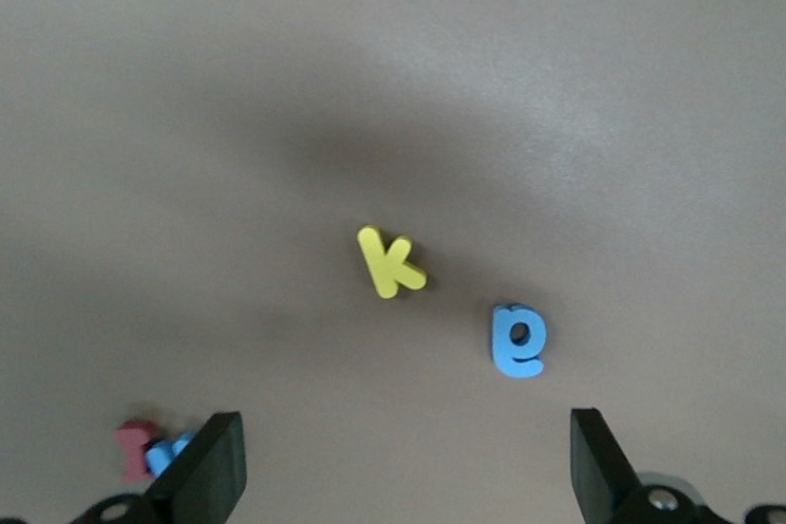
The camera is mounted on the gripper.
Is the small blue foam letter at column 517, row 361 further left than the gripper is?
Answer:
No
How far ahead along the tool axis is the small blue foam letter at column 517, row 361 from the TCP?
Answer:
~0.091 m
